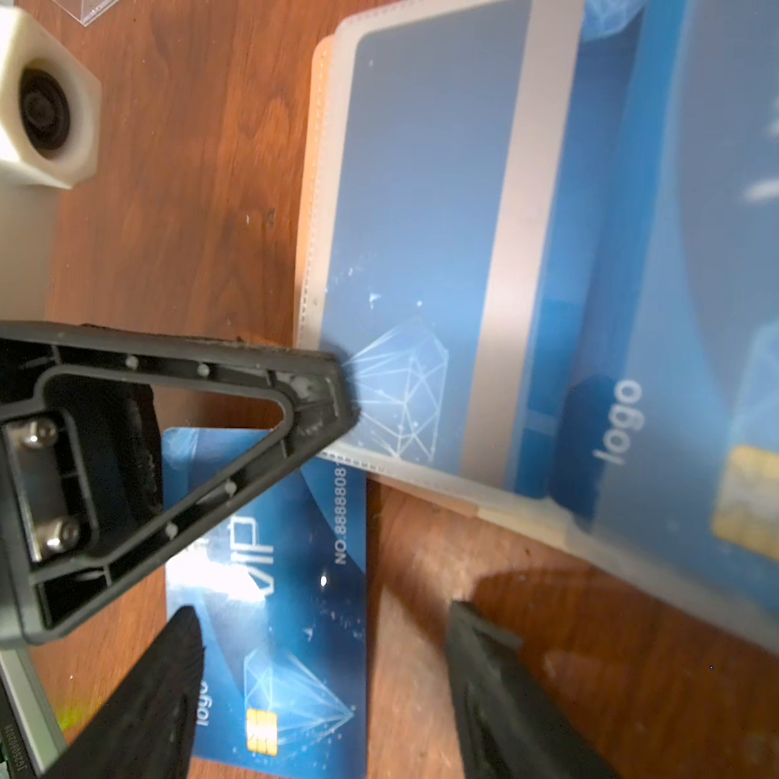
### From the camera's view, to catch the loose blue credit card at (293, 605) before it topples sideways into the sleeves at (428, 221), put the support on its right or left side?
Right.

### In standard pixel coordinates, does the sleeves at (428, 221) have a larger x-coordinate than the loose blue credit card at (293, 605)?
Yes.

